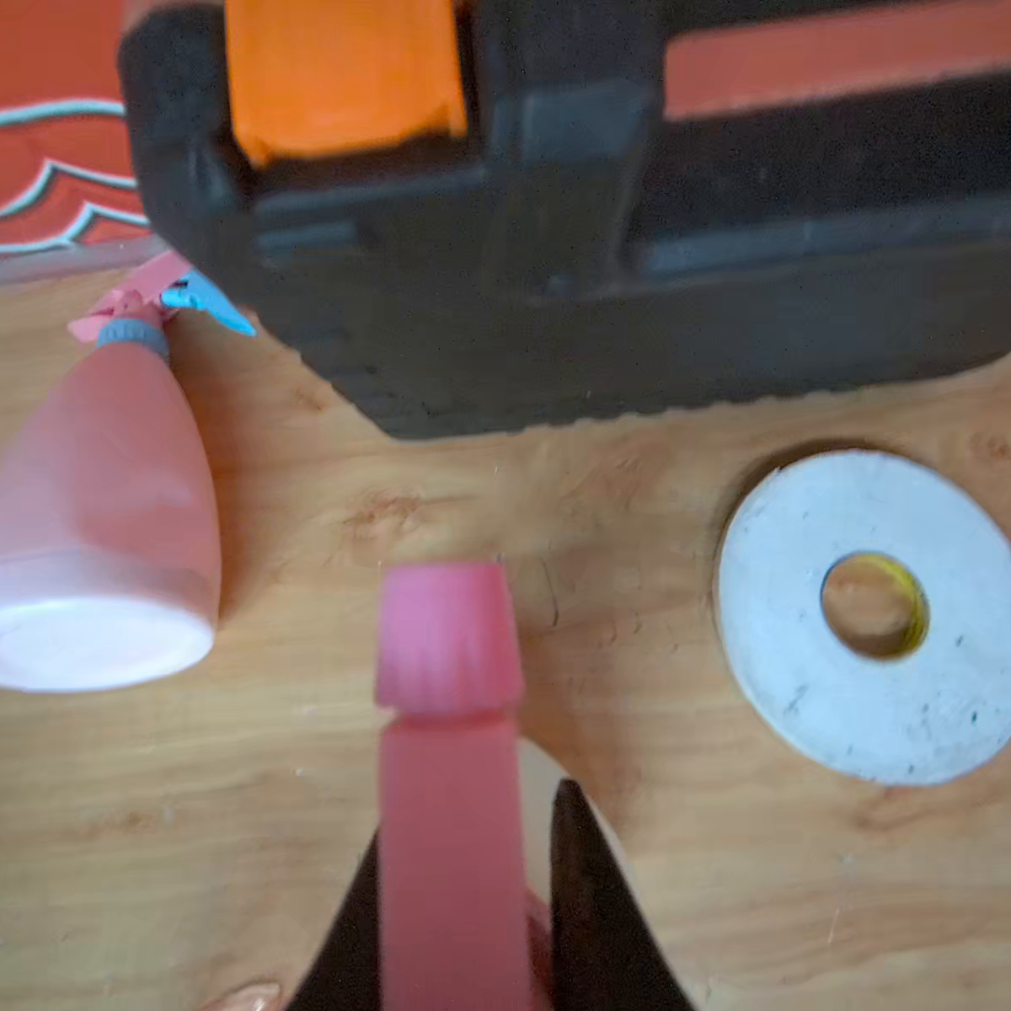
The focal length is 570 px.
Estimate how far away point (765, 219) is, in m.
0.120
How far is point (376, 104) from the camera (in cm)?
8.4
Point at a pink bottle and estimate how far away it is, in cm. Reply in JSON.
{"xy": [82, 605], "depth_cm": 18.1}
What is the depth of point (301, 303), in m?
0.121
